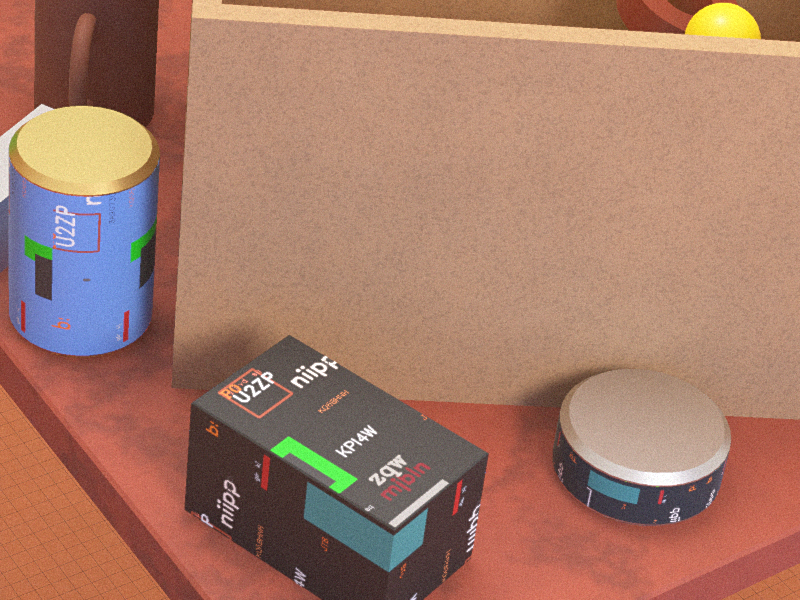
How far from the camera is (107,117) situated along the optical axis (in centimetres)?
118.3

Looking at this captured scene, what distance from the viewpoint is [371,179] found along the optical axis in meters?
1.119

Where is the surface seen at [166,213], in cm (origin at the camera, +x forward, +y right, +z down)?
(130.9, -12.9, -4.8)

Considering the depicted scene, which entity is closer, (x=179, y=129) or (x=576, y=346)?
(x=576, y=346)

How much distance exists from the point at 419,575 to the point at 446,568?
0.026 meters

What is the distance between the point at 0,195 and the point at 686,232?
1.171ft

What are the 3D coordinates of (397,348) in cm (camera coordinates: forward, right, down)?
(118.5, -0.1, 2.4)

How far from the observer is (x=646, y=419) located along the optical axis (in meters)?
1.160

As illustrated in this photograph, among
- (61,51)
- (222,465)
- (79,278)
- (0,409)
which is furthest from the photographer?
(0,409)

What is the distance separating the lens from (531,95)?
109.2 centimetres

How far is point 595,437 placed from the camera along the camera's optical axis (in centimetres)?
114.5

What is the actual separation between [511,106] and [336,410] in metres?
0.162

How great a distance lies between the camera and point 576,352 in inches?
46.90

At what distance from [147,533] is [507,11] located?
0.404 meters

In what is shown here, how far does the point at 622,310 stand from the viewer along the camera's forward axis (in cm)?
117.5

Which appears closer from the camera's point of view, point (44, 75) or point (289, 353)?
point (289, 353)

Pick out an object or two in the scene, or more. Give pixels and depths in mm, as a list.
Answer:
- mug (97, 55): 1317 mm

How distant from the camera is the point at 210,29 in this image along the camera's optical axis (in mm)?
1063
